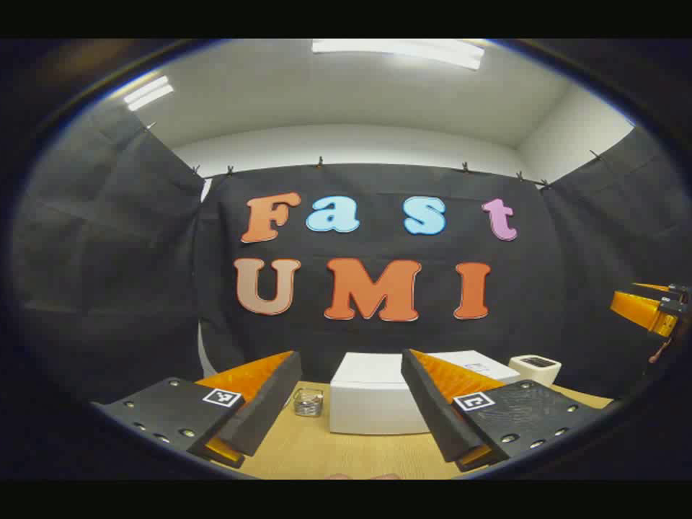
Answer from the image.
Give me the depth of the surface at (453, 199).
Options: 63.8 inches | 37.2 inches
37.2 inches
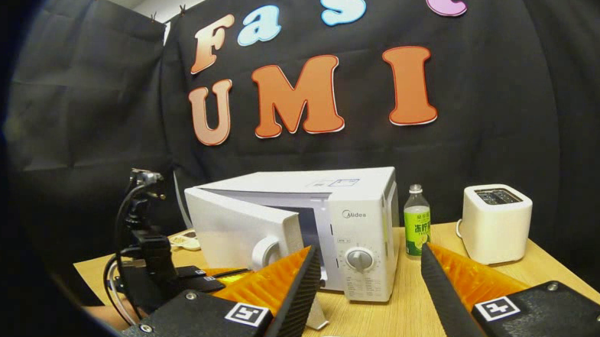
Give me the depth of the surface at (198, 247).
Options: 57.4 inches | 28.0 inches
28.0 inches
